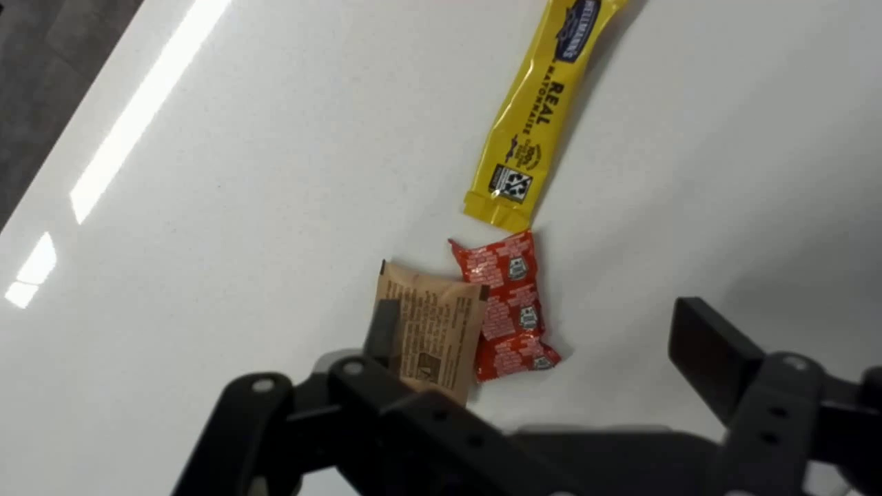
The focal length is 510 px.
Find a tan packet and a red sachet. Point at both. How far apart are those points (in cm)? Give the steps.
Tan packet: pixel (441, 324), depth: about 21.7 cm
Red sachet: pixel (512, 313), depth: about 21.7 cm
Gap across the image: about 3.1 cm
Depth gap = 21.7 - 21.7 = 0.0 cm
Distance = sqrt(gap across the image^2 + depth gap^2) = sqrt(3.1^2 + 0.0^2) = 3.1 cm
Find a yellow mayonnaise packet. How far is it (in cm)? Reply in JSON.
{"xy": [541, 116], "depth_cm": 19.4}
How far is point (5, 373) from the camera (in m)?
0.258
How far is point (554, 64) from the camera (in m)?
0.187
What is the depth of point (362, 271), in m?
0.227
